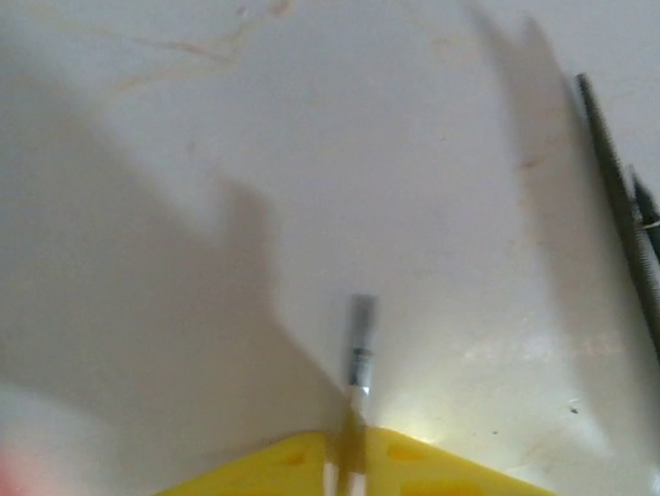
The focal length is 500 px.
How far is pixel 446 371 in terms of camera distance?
8.5cm

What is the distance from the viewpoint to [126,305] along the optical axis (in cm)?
7.9

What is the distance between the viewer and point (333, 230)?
0.076 metres

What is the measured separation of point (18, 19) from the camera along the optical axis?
66 millimetres

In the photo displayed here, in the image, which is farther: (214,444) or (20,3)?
(214,444)

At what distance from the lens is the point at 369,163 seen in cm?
7.3

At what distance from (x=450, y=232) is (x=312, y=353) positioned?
0.030 meters

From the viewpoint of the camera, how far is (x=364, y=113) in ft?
0.232

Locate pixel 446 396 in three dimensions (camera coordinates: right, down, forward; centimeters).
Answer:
(2.1, 2.6, 8.7)

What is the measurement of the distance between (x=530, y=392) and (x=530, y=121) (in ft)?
0.155

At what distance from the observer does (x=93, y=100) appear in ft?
0.226

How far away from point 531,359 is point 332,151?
49 millimetres

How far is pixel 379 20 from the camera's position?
6.7 cm

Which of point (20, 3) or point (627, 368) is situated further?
point (627, 368)

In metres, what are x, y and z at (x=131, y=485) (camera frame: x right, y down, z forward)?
(-0.037, 0.044, 0.091)

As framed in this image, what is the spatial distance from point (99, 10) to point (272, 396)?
63 mm

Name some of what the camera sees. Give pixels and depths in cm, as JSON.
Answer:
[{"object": "thin screwdriver", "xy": [361, 344], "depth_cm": 8.2}]
